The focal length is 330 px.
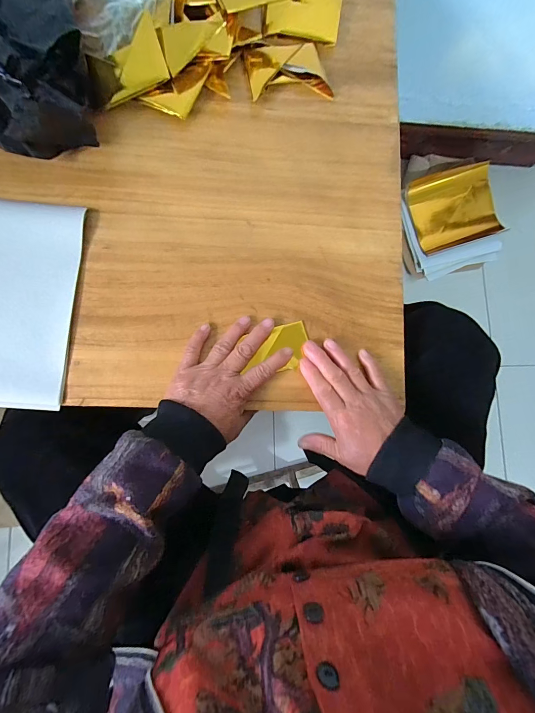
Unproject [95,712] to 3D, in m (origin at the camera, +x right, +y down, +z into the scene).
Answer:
(-0.111, 0.230, 0.215)

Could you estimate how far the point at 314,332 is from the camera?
1.240 feet

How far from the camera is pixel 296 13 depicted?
41.9 cm

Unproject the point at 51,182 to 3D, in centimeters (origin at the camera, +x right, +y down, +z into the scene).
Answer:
(-24.3, -19.5, 37.4)

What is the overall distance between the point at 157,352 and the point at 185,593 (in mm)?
250

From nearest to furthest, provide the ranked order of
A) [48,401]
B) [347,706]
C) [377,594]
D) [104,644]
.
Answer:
[347,706], [377,594], [104,644], [48,401]

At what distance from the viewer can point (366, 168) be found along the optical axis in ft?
1.336

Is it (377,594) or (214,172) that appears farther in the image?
(214,172)

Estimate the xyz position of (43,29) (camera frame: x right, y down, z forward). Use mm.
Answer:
(-215, -314, 320)

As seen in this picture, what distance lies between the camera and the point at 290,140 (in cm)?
40.8

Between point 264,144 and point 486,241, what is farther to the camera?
point 486,241

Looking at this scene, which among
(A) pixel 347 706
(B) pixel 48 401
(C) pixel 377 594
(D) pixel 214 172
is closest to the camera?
(A) pixel 347 706

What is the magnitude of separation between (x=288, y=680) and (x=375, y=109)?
0.548m

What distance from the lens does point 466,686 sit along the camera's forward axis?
0.161m

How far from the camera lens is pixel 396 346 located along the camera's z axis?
0.384 metres

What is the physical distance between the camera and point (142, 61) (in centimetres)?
37.9

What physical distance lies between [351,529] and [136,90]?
534mm

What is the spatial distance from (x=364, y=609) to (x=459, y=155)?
1068mm

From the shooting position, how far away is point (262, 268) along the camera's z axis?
38.1 cm

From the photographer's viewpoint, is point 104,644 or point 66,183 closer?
point 104,644

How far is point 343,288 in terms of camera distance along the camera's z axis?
387 millimetres

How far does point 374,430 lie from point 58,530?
0.279 meters

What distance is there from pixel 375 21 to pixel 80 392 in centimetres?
58.2
